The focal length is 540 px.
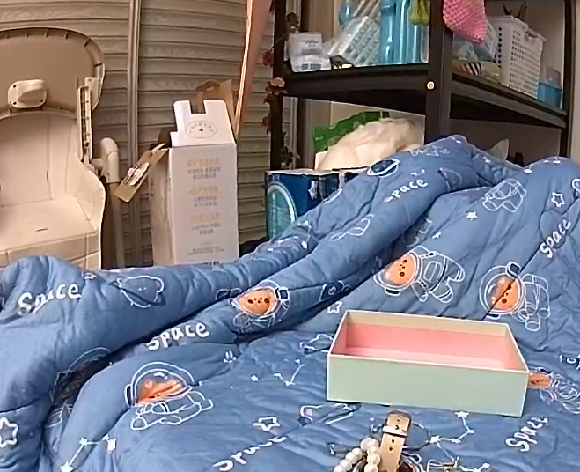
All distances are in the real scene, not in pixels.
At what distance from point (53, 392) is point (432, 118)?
0.84 metres

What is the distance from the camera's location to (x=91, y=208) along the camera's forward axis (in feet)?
4.84

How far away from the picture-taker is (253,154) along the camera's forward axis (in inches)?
83.87

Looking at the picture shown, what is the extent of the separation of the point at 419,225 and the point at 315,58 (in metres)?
0.66

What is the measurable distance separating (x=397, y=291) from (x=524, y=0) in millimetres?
1395

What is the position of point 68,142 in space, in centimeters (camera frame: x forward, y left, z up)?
(152.9, 66.1, 31.5)

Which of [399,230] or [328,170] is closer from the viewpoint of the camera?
[399,230]

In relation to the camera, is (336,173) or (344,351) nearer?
(344,351)

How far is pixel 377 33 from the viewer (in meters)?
1.23

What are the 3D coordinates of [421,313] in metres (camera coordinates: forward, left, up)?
(0.685, -0.171, -0.099)

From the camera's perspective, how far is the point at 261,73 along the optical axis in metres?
1.36

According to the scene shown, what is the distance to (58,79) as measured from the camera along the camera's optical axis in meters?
1.45

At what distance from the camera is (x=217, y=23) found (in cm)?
195.8

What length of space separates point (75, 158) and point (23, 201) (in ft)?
0.65

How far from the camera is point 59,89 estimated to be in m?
1.46

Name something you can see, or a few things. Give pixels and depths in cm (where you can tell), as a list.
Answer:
- jewelry (382, 469): 35.5 cm
- box (428, 362)

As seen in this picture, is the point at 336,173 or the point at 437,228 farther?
the point at 336,173

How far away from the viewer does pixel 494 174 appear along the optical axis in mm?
1069
